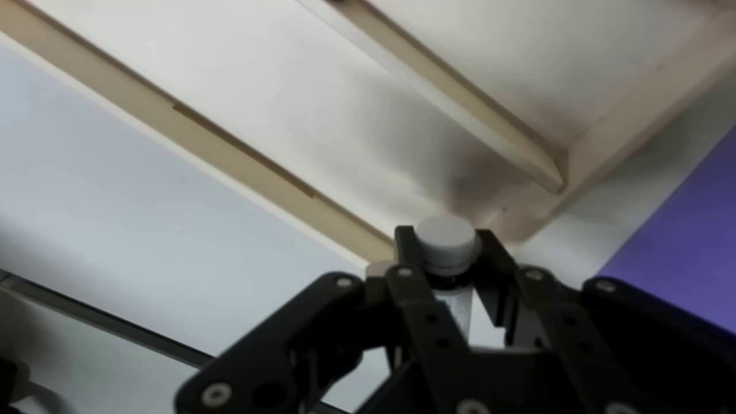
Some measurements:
The actual distance between the small white bottle @ (447,234) and the surface at (198,246) is close to 6.4 inches.
Between the small white bottle @ (447,234) and the surface at (335,387), the one lying at greater depth is the surface at (335,387).
The z-distance from the camera to the surface at (73,365) is 13.0 inches.
The photo places the surface at (388,71) at a depth of 7.1 inches.
The depth of the surface at (367,122) is 7.8 inches.
The distance from the camera to the surface at (332,144) is 8.1 inches.
The scene depth at the surface at (168,306) is 11.1 inches.
The distance from the camera to the surface at (198,246) is 9.9 inches.
